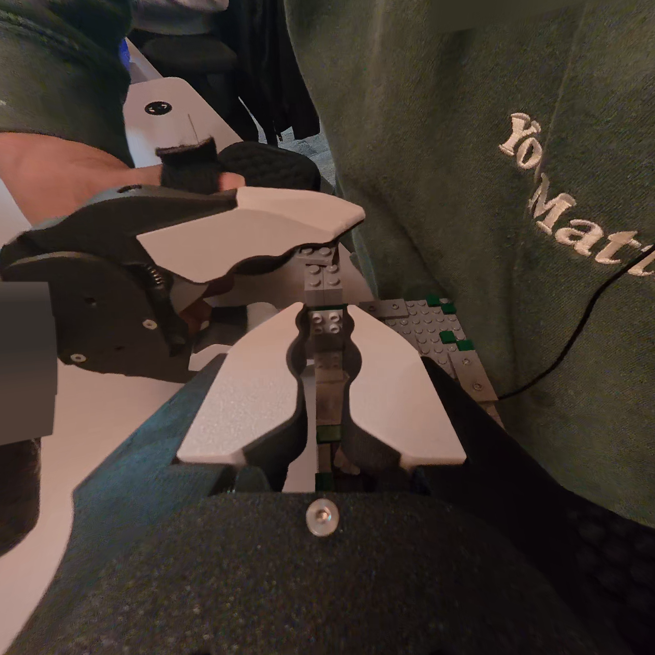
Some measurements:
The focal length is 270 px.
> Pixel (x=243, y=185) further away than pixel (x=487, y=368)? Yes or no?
No.
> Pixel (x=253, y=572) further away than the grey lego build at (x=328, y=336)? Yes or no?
No.
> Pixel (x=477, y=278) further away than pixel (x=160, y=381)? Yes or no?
No.
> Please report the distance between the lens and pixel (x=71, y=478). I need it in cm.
Approximately 18.2 centimeters.
